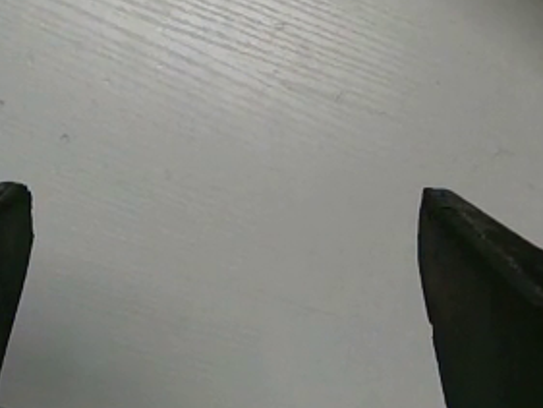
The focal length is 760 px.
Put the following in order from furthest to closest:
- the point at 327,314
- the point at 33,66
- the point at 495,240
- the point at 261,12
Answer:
the point at 327,314 > the point at 261,12 > the point at 33,66 > the point at 495,240

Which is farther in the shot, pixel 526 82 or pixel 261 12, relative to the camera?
pixel 526 82

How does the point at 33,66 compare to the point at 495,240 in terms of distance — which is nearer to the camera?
the point at 495,240

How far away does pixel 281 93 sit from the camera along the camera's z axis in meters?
0.394

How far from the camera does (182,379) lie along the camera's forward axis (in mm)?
397

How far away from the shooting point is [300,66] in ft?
1.296

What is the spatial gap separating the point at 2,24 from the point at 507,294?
0.318 metres

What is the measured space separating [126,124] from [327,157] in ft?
0.350

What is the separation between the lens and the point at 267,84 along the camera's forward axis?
0.392m

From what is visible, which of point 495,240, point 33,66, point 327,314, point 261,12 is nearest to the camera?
point 495,240

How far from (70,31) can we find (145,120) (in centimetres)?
5.7

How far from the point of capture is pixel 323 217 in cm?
40.7

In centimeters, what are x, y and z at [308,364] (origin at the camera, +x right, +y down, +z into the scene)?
(1.9, 8.3, 41.3)

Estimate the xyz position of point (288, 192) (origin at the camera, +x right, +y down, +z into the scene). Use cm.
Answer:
(0.9, -0.7, 40.0)

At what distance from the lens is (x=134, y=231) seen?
38.2 cm

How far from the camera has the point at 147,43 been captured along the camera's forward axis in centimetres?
37.4

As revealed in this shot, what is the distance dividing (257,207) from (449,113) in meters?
0.119

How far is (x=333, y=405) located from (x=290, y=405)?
2.4 centimetres

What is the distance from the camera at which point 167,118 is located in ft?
1.248

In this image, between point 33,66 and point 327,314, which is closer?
point 33,66

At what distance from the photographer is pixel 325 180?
405mm

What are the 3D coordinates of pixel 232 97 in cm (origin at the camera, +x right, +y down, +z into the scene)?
(-2.0, -5.5, 38.8)

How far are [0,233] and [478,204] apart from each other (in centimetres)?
33.8
